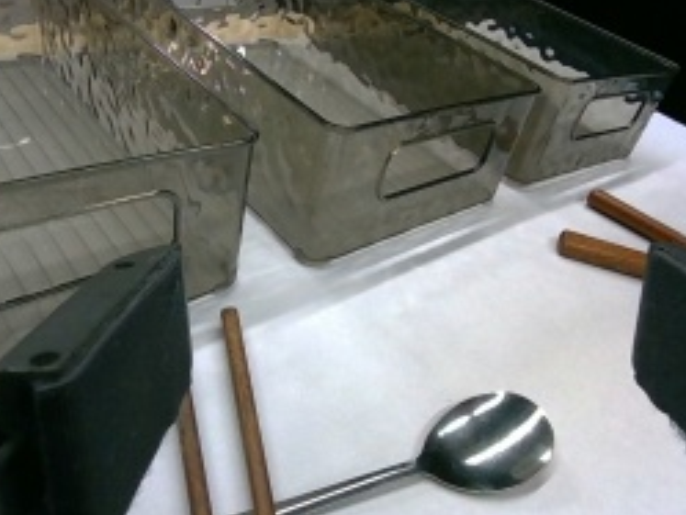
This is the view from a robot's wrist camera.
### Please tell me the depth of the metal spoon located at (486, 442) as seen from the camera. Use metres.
0.217 metres.

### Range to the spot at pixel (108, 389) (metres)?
0.072 metres.

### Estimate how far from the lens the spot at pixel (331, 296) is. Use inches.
11.0 inches.

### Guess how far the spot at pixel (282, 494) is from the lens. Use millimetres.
200 millimetres.

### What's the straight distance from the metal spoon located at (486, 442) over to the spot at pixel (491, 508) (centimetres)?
2.2 centimetres.

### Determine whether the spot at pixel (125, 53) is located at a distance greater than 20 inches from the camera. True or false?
False.

